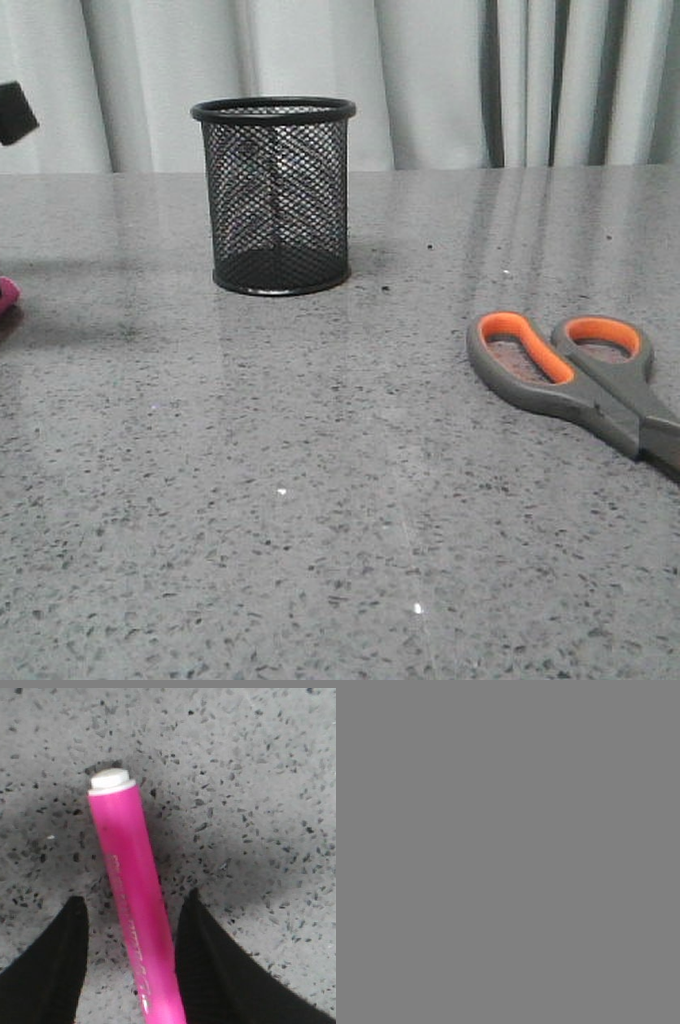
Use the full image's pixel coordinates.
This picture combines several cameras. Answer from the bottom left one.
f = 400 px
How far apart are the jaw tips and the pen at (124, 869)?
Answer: Roughly 0.7 inches.
